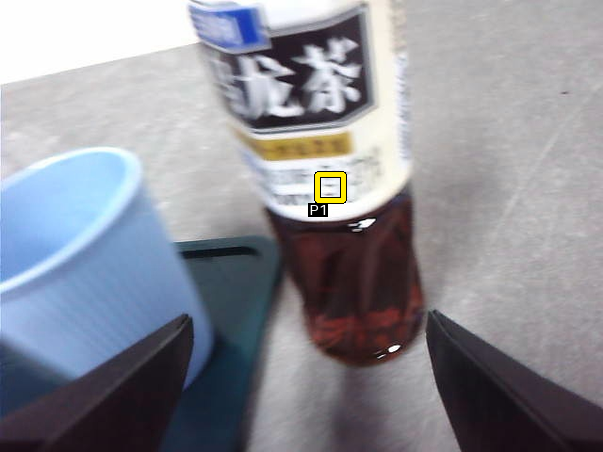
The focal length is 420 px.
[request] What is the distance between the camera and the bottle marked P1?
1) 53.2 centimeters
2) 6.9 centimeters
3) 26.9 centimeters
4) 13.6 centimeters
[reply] 4)
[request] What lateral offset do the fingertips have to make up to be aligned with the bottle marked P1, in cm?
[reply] right by 0.6 centimeters
